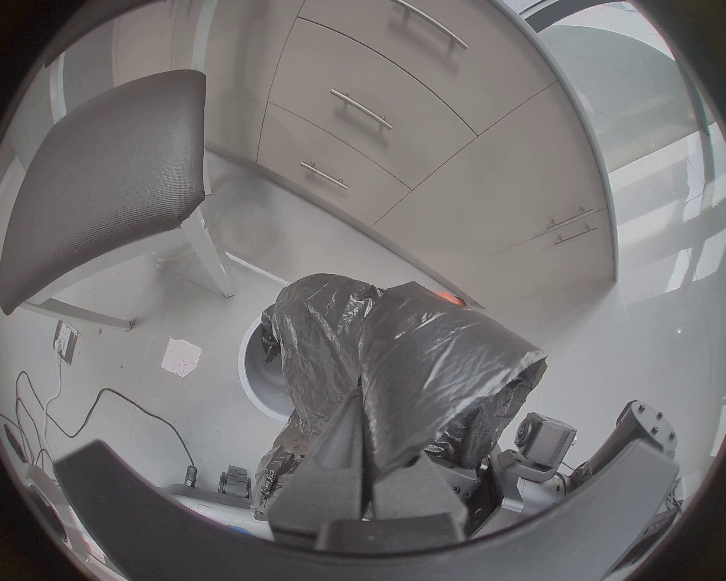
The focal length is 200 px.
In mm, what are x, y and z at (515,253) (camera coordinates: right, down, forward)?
(532, -125, 568)

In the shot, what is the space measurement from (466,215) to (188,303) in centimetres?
84.0

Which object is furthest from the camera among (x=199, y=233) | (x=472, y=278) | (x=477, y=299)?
(x=477, y=299)

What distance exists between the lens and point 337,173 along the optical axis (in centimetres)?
51.4

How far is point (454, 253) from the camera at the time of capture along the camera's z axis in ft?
2.225

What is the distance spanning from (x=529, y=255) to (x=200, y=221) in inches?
33.56

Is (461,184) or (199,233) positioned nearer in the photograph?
(199,233)

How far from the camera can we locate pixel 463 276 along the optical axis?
78.2 cm

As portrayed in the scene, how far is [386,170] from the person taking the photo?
469 millimetres

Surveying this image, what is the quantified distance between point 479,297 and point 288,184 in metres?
0.997

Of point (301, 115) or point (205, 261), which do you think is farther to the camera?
point (301, 115)

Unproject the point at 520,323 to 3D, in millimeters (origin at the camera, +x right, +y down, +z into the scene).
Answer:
(752, 159, 766)

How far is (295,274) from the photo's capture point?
622 mm

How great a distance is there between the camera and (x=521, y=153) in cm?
30.2

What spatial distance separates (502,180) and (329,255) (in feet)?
1.918

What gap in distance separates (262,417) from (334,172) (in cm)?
73.5

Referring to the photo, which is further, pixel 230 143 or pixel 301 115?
pixel 230 143

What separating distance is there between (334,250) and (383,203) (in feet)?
0.833

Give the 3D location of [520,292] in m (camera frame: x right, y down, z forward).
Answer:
(0.714, 0.010, 0.735)

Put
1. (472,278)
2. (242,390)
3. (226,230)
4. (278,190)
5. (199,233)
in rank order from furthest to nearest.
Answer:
(472,278)
(278,190)
(226,230)
(242,390)
(199,233)

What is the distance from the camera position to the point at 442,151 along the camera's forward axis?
37.4 centimetres

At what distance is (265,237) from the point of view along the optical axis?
600 mm

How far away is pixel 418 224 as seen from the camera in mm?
609
